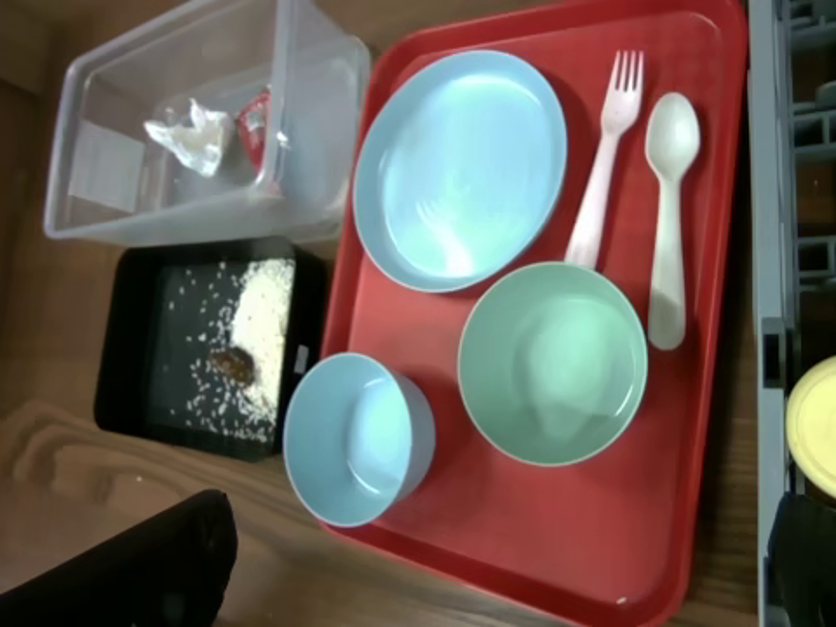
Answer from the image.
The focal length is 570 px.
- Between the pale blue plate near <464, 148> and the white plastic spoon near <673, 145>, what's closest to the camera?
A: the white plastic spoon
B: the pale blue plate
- A: the white plastic spoon
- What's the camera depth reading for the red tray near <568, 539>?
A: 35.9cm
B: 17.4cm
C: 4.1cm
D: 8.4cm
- A: 35.9cm
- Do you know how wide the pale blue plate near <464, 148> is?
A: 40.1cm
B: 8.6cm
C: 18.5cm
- C: 18.5cm
